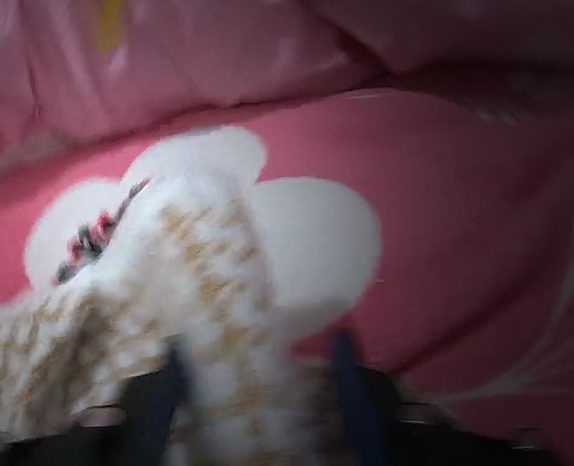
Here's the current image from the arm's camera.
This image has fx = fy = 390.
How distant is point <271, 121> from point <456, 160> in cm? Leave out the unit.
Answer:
11.0
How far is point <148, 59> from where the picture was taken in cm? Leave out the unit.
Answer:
24.9
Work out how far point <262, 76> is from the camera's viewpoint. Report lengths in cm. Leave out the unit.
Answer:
25.2
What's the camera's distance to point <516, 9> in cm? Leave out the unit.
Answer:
17.8
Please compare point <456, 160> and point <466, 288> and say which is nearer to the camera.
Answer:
point <466, 288>
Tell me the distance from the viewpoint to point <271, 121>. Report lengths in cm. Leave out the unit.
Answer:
22.4
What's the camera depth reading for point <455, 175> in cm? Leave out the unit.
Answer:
16.1
